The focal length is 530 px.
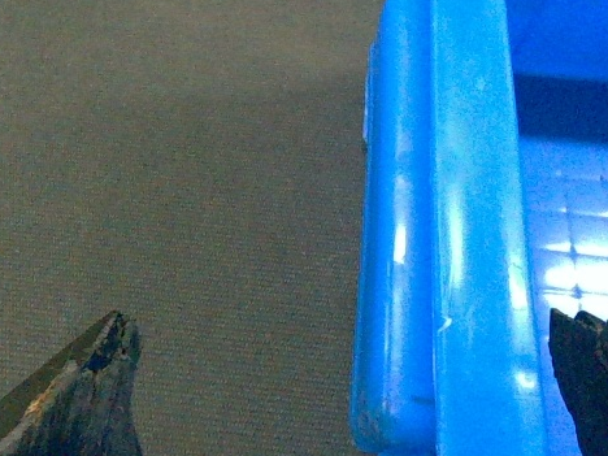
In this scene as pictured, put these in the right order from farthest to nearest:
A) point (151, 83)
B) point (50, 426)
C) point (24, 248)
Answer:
point (151, 83)
point (24, 248)
point (50, 426)

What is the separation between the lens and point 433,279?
85mm

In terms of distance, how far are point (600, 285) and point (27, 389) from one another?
255mm

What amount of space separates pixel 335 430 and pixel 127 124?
192 millimetres

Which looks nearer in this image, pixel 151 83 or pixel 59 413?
pixel 59 413

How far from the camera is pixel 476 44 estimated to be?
98 mm

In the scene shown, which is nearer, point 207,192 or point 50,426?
point 50,426

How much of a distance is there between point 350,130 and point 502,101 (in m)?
0.196

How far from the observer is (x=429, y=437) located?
7.6 cm

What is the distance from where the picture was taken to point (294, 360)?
9.12 inches

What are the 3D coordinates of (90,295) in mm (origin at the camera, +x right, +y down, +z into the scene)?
(-99, 31, 245)

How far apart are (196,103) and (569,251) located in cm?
21.3

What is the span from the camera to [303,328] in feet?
0.784

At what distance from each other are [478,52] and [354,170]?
17.9cm

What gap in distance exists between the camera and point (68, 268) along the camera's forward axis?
9.86 inches

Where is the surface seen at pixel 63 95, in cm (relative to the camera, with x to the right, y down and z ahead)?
(-13.7, -7.6, 29.7)

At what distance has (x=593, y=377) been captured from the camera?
9.0 centimetres

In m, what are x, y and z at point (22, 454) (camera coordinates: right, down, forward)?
(-0.036, 0.029, 0.068)

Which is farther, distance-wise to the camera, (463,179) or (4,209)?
(4,209)

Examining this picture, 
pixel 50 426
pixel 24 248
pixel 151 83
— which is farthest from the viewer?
pixel 151 83

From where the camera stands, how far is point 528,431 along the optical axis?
0.076 m

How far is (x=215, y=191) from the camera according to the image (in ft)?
0.885

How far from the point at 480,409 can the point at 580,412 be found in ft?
0.091
